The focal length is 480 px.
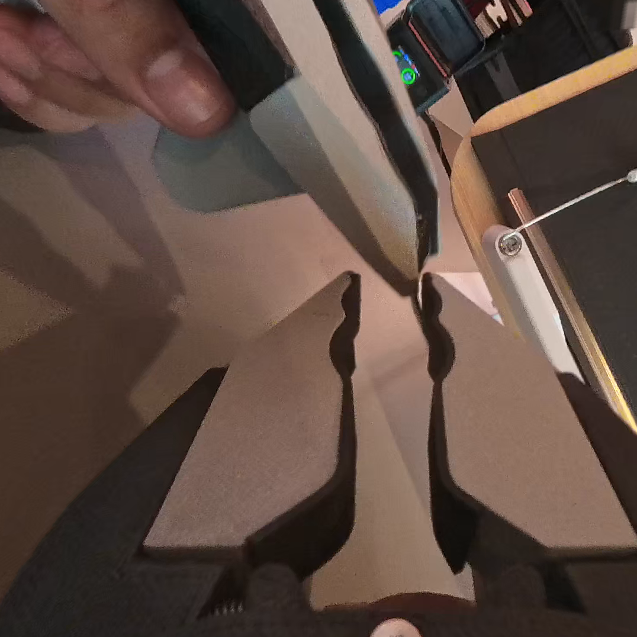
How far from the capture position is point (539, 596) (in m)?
0.05

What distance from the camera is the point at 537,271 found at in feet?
0.77

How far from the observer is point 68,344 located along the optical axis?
165mm

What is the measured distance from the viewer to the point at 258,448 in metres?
0.08

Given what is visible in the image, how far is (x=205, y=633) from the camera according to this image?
2.10 inches

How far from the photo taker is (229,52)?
0.10 metres

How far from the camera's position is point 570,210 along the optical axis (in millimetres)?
233

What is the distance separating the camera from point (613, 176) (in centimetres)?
23.0

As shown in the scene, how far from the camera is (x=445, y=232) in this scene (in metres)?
0.42
